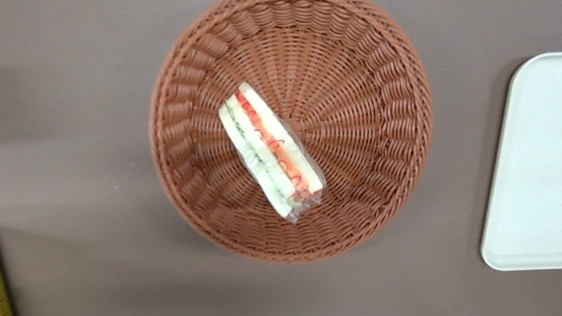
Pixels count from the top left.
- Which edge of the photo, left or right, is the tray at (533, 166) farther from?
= left
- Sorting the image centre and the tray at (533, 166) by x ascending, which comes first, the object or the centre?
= the centre
